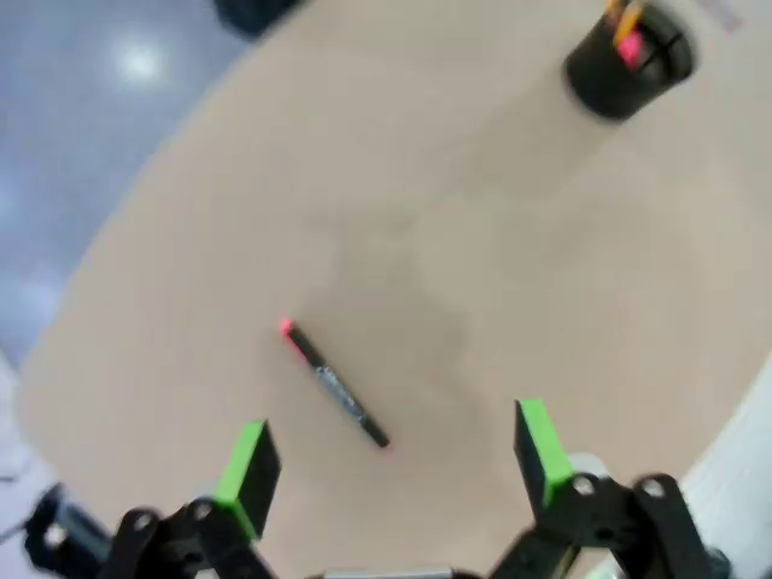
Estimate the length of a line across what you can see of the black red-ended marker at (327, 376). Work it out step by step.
True size ~ 13.4 cm
Opposite edges: (282, 320), (385, 448)
Size in the image = sqrt((385 - 282)**2 + (448 - 320)**2) = 164 px
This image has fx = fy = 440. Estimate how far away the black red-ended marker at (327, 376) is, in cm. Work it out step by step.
Depth = focal length * true size / size in the image = 440 * 13.4 / 164 = 36.0 cm
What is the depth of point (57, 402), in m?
0.357
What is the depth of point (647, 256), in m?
0.345
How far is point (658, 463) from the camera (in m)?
0.359
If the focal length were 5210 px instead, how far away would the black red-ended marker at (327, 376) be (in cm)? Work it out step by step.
Depth = focal length * true size / size in the image = 5210 * 13.4 / 164 = 425.7 cm
